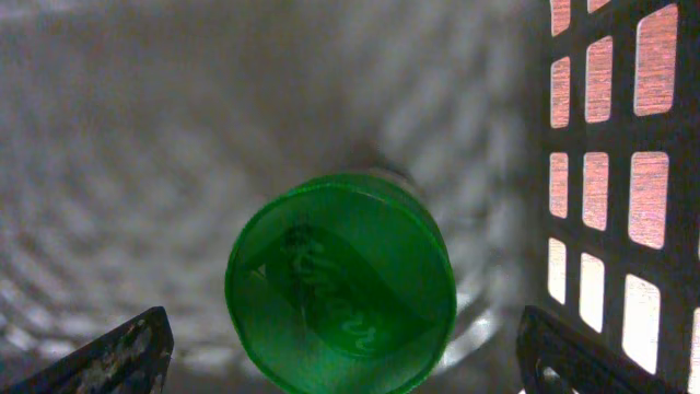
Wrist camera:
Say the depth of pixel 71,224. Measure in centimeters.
approximately 21.0 cm
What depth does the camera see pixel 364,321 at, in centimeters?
approximately 9.2 cm
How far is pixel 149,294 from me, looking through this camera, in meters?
approximately 0.208 m
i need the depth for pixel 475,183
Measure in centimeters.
approximately 17.0 cm
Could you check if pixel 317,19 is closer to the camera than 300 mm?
yes
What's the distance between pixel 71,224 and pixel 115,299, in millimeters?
approximately 51 mm
